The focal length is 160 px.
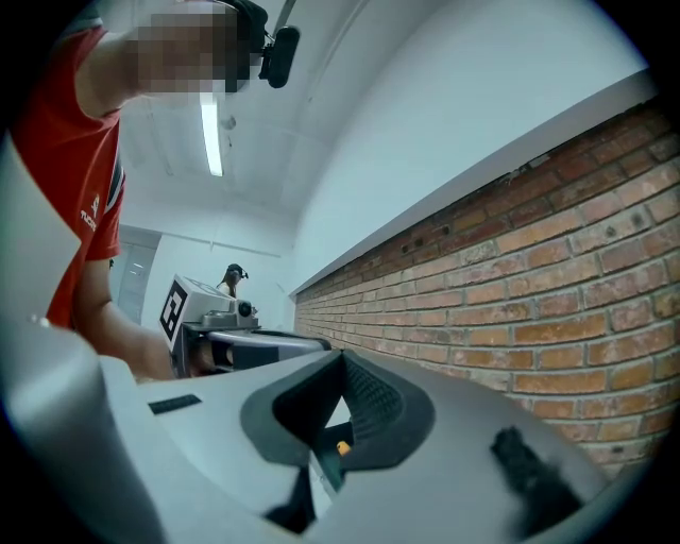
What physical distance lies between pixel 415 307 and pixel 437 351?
0.566ft

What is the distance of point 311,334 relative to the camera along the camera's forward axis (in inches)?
64.92

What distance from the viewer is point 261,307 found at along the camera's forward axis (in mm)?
2534

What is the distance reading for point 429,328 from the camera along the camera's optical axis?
48.8 cm

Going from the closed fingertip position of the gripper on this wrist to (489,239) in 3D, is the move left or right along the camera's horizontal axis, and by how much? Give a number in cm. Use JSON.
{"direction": "right", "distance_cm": 42.6}

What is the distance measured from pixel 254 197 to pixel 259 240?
90.2 centimetres

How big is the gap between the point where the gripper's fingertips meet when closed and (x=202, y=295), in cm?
13.3

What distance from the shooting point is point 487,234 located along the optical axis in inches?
14.27

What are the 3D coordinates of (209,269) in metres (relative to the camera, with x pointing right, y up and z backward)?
(-2.187, 0.029, -2.258)

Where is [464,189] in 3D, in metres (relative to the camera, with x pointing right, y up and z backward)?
(0.361, 0.237, -0.372)

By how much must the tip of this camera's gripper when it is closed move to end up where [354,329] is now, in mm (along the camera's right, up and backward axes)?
(86, -293, -807)

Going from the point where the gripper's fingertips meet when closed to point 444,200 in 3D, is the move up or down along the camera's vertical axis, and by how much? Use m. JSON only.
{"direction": "up", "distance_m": 0.274}

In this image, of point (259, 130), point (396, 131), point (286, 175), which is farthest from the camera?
point (286, 175)

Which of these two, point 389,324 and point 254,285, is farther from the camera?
point 254,285

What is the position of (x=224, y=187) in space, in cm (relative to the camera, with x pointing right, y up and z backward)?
(-220.1, 158.5, -246.4)

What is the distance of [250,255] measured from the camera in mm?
2629

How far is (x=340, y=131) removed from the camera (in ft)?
5.084

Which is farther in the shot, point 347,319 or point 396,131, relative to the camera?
point 347,319

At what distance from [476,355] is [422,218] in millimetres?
475

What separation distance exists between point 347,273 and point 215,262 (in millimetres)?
2491

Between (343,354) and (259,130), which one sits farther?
(259,130)

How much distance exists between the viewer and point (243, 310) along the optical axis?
17.5 cm

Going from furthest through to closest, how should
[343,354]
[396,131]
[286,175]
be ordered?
[286,175] > [396,131] > [343,354]

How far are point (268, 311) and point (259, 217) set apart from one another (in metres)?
1.784

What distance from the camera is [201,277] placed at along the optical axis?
7.089ft

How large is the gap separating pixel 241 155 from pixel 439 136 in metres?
2.711

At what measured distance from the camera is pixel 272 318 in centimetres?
256.5
